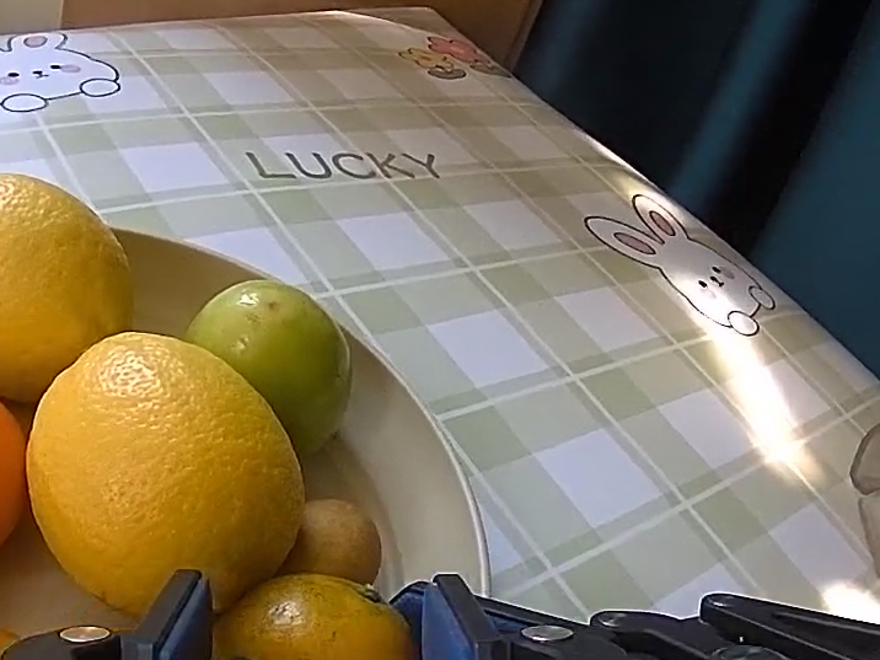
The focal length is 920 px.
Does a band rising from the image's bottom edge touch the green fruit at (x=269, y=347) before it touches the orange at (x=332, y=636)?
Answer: no
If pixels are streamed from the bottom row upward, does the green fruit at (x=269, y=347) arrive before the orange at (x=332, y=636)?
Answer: no
